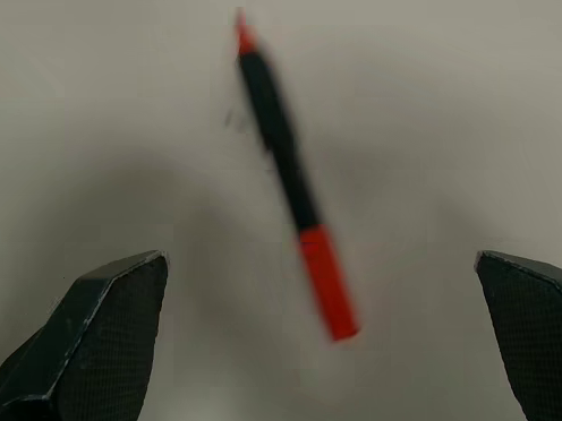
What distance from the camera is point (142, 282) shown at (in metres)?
0.09

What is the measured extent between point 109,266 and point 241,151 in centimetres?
7.1

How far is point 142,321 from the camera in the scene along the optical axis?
0.277ft

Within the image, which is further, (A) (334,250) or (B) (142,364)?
(A) (334,250)

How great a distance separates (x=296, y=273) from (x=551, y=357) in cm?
8.1

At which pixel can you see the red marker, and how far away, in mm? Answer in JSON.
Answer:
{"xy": [291, 187], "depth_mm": 141}

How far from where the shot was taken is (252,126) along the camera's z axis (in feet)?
0.48

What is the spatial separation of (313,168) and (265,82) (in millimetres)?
32

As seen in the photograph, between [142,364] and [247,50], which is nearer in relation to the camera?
[142,364]

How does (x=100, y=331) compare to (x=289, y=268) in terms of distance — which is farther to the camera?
(x=289, y=268)

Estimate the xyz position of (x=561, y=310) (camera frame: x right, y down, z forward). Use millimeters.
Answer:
(45, 16, 70)

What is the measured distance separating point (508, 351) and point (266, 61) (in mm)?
112

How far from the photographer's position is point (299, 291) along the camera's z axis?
13.9cm

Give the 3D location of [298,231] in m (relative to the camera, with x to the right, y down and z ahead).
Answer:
(0.006, 0.007, 0.139)

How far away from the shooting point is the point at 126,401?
7.4cm

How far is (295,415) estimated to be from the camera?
0.12 m

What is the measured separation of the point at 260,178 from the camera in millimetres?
144

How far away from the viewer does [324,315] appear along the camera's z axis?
134 millimetres
